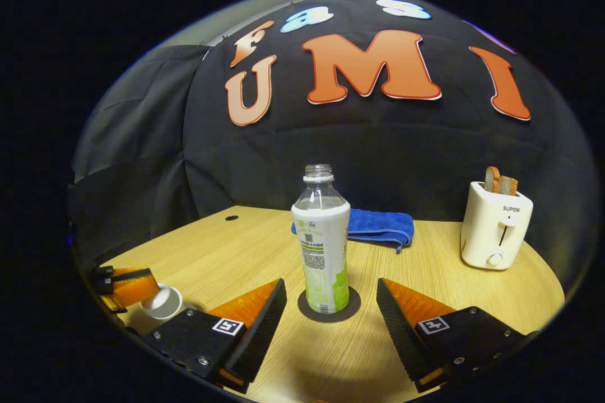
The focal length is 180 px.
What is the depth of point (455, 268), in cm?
25.8
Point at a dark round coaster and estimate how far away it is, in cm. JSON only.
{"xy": [329, 318], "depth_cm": 19.2}
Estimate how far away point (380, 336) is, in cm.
15.6
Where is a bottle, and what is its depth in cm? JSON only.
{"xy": [321, 207], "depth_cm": 15.0}
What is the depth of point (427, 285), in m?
0.24
